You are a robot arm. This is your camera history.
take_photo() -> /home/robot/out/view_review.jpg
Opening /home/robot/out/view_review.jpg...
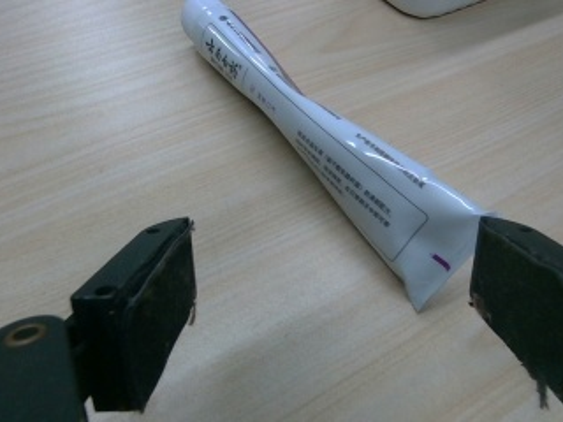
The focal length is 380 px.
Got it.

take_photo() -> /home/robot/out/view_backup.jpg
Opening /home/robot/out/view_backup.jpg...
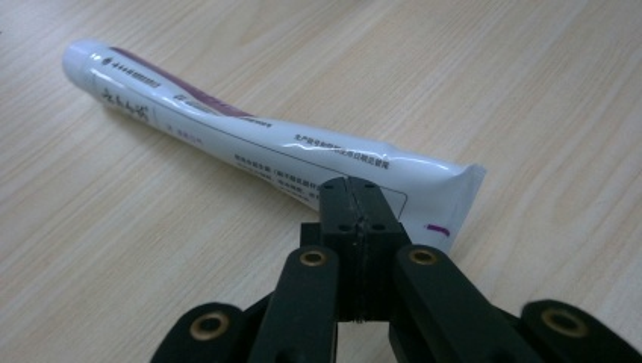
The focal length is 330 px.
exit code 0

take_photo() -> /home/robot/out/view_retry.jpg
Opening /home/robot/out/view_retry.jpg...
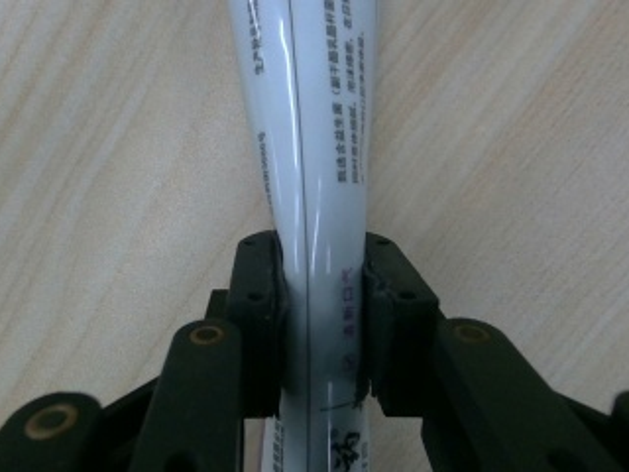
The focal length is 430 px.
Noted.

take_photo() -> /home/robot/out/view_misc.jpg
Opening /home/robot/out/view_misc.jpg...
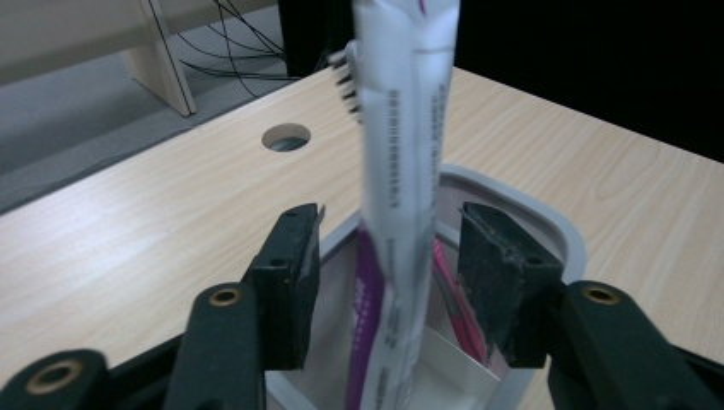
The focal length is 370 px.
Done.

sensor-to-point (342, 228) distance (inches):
5.5
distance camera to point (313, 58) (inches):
56.3
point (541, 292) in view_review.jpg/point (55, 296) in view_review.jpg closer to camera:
point (541, 292) in view_review.jpg
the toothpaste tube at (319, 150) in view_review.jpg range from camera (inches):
6.1
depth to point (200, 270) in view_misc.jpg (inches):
10.3
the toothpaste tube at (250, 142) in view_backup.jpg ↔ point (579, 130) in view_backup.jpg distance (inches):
5.4
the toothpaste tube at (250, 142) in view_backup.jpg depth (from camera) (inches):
4.8
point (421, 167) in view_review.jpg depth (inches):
5.4
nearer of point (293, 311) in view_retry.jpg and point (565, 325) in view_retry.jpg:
point (293, 311) in view_retry.jpg
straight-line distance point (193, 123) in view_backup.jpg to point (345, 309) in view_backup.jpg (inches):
3.6
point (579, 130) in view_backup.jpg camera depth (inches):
5.5
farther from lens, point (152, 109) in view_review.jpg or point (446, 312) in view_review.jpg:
point (152, 109) in view_review.jpg
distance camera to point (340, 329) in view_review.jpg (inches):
5.5
